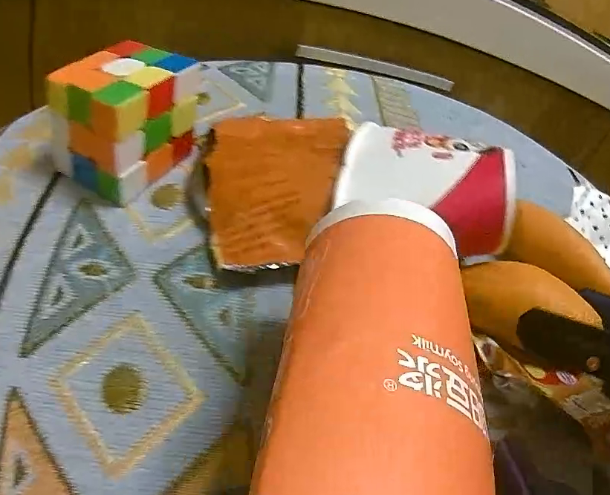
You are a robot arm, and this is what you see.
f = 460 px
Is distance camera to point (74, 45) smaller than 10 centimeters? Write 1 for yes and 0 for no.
0
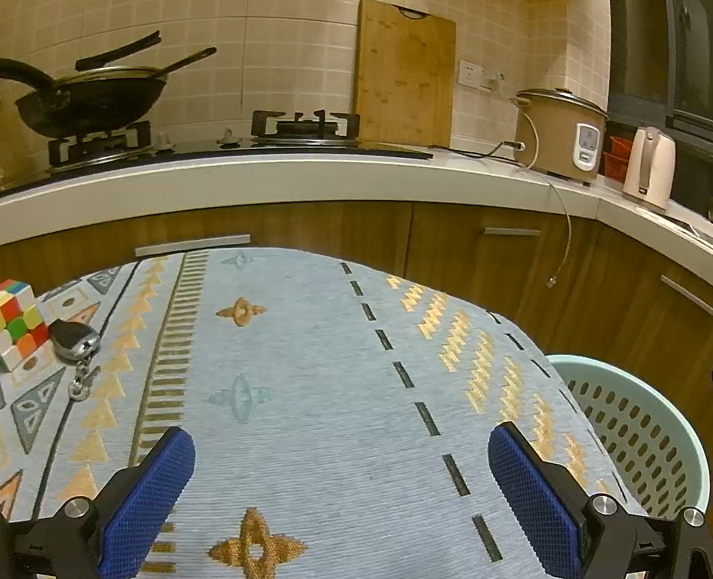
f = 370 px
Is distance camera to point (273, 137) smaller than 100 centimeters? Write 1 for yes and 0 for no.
1
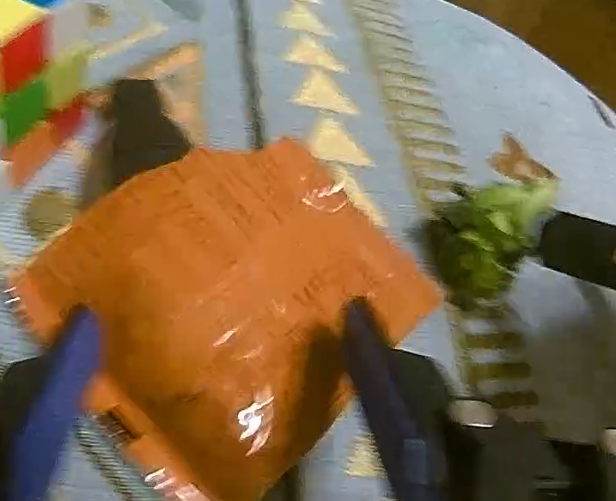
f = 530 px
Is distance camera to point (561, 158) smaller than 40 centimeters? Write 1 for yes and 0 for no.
1
